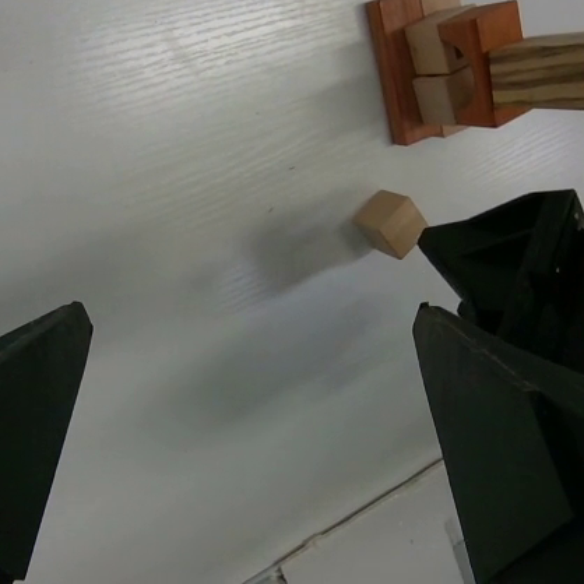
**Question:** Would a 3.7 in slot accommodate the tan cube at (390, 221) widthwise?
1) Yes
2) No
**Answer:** 1) Yes

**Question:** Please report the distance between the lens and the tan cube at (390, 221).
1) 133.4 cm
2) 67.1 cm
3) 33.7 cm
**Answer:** 3) 33.7 cm

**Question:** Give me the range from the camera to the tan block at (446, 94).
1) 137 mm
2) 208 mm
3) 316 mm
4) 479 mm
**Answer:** 3) 316 mm

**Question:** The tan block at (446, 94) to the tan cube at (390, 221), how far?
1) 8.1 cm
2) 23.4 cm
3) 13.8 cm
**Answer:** 1) 8.1 cm

